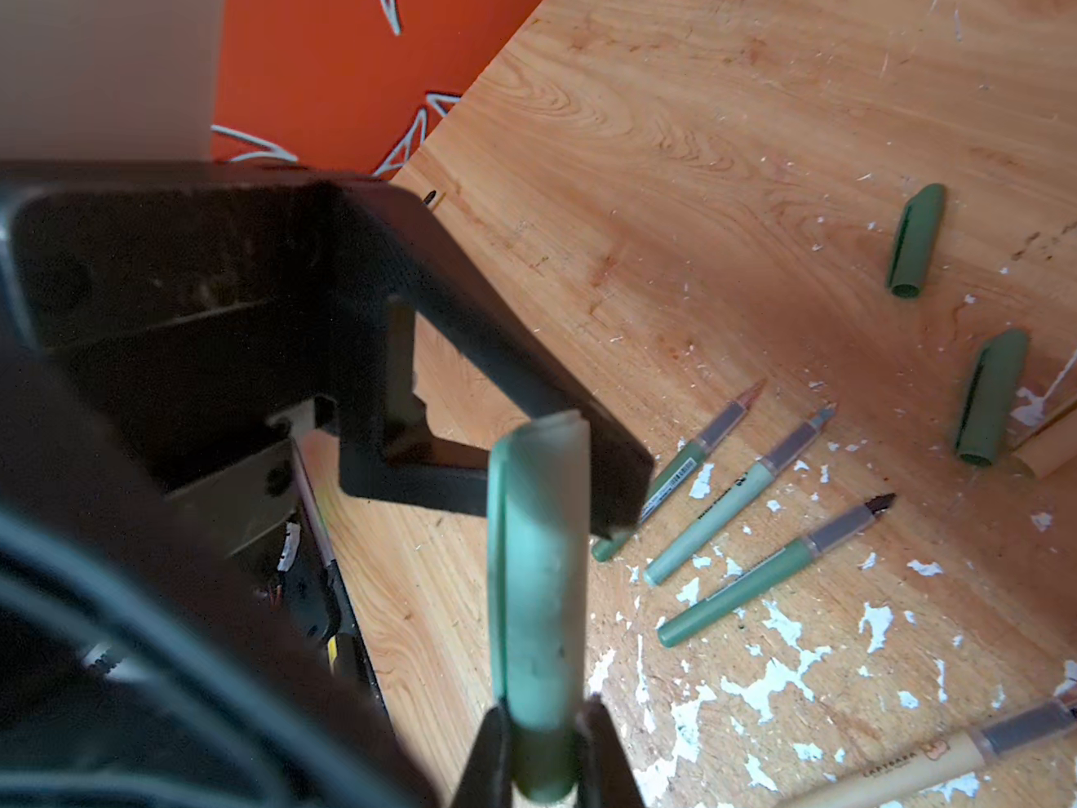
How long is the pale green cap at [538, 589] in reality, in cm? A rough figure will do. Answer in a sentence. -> Lengthwise, the pale green cap at [538, 589] comes in at around 6 cm.
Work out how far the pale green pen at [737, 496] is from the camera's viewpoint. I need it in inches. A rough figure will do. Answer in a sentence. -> The camera is separated from the pale green pen at [737, 496] by 11 in.
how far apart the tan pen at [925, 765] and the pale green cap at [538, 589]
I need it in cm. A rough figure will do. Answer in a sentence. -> The straight-line distance between the tan pen at [925, 765] and the pale green cap at [538, 589] is 22 cm.
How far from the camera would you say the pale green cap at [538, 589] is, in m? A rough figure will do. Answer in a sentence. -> The depth of the pale green cap at [538, 589] is 0.08 m.
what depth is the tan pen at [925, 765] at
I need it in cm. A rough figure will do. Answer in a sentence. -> The tan pen at [925, 765] lies at roughly 21 cm from the camera.
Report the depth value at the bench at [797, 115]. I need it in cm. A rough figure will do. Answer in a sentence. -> The depth of the bench at [797, 115] is 35 cm.
